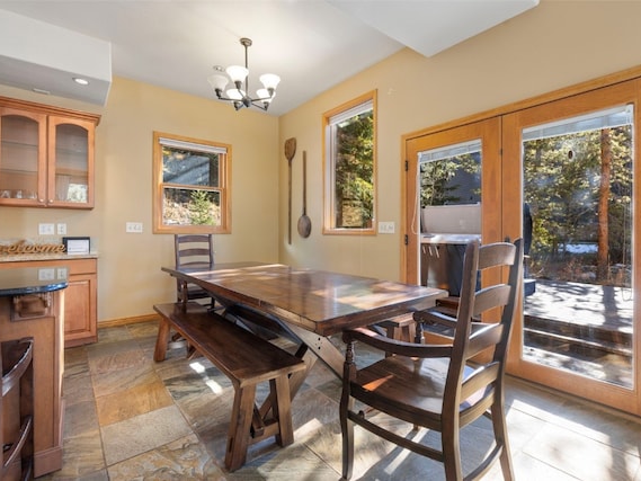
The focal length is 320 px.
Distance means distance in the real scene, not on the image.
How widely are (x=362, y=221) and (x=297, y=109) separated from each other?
2.06 metres

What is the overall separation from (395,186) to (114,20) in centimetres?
291

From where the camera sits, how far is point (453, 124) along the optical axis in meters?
2.69

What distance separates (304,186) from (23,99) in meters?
3.08

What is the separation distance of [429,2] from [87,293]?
3867mm

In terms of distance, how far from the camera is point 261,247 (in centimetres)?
496

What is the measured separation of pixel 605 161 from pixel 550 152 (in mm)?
325

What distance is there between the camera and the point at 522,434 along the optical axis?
1723 millimetres

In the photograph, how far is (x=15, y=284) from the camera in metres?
1.40

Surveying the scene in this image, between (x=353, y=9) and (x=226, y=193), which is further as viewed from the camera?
(x=226, y=193)

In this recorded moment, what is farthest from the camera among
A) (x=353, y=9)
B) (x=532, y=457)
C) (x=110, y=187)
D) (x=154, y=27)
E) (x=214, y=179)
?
(x=214, y=179)

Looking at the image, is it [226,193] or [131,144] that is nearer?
[131,144]

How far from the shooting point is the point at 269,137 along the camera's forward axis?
4994 mm

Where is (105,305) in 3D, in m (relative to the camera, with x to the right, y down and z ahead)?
(-2.49, 0.76, 3.80)

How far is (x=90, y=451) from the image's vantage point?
167 cm

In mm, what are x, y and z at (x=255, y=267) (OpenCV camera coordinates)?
(-580, 242, 2875)

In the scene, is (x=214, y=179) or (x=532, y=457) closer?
(x=532, y=457)

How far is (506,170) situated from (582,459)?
183 cm

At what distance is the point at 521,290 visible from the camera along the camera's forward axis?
2.32m

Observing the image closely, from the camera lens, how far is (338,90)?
3.92 m

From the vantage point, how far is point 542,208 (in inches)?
88.9

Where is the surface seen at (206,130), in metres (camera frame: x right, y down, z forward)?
(-1.55, -1.51, 4.42)

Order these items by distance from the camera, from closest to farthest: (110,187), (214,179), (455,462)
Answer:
(455,462) < (110,187) < (214,179)
